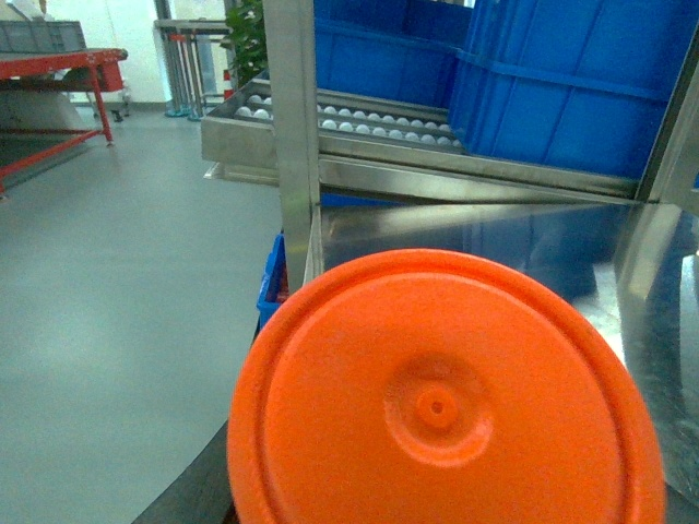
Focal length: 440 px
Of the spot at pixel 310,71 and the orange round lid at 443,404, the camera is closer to the orange round lid at 443,404.
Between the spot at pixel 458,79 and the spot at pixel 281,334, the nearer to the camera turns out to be the spot at pixel 281,334.
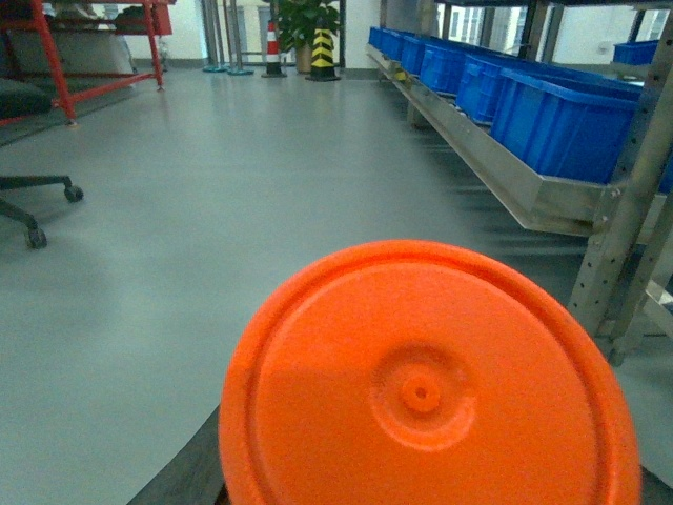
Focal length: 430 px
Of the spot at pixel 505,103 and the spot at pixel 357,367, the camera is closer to the spot at pixel 357,367.
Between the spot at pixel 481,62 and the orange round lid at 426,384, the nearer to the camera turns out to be the orange round lid at 426,384.
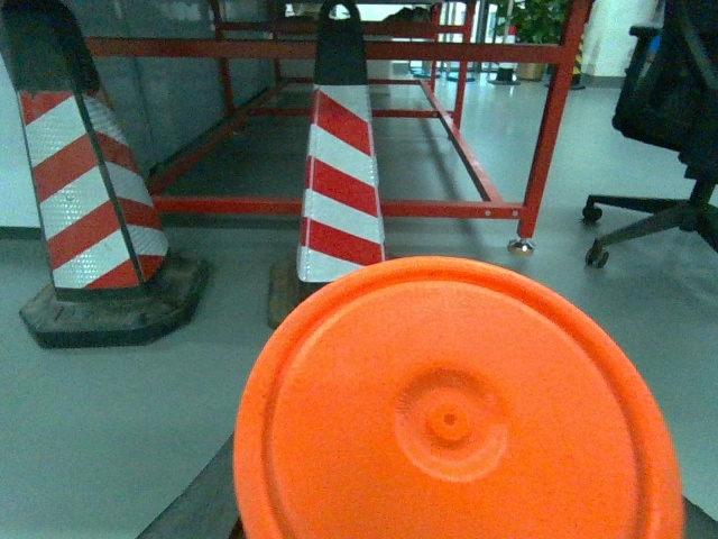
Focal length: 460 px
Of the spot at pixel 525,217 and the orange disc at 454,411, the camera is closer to the orange disc at 454,411.
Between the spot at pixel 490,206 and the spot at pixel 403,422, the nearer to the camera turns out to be the spot at pixel 403,422.
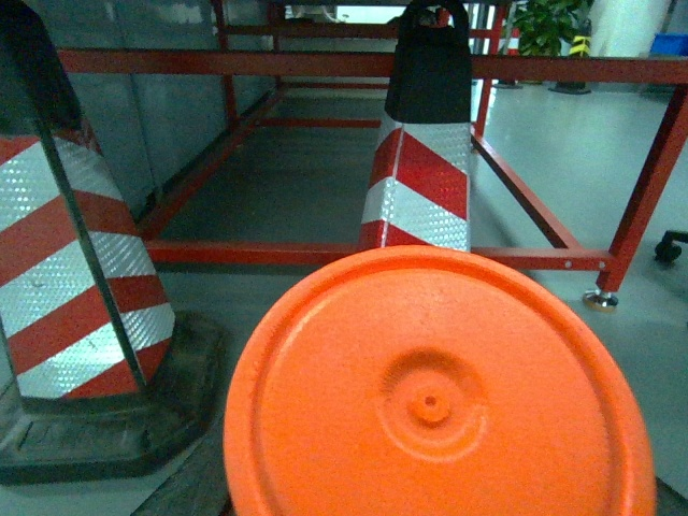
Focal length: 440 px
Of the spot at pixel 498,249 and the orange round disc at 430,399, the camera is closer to the orange round disc at 430,399.
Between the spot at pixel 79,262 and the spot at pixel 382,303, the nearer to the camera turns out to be the spot at pixel 382,303.
